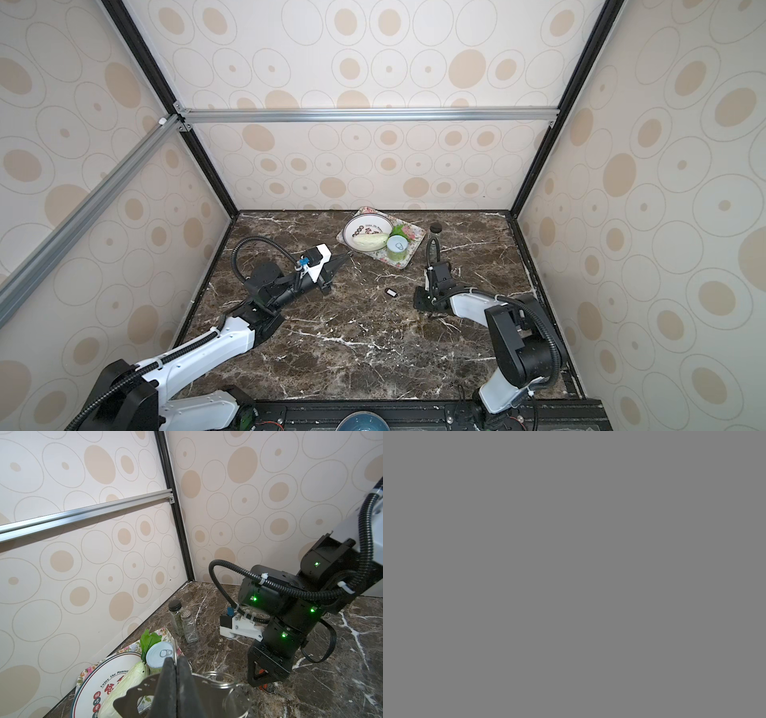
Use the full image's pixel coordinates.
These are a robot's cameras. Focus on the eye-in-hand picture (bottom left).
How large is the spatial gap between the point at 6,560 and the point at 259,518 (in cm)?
78.1

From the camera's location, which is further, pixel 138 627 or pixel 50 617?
pixel 138 627

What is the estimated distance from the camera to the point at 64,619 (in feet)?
1.427

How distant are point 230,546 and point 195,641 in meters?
0.437

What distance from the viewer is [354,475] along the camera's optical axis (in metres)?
0.492

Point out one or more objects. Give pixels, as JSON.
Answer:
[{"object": "keyring", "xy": [270, 688]}]

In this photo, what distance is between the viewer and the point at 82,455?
45.2 centimetres

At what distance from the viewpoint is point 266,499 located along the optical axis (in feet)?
2.012

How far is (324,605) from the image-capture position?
0.777 feet

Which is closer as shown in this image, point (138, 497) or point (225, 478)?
point (138, 497)

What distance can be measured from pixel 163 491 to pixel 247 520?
1.251 ft

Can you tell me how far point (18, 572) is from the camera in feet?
1.142

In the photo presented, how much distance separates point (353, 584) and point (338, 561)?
0.099 feet

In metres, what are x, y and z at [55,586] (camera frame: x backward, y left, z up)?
(-0.414, 0.386, -0.031)

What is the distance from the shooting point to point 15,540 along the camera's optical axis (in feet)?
1.113

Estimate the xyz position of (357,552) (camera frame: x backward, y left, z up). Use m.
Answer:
(-0.216, -0.198, 0.025)

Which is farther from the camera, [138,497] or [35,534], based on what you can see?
[138,497]

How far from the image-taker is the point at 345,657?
0.385 m
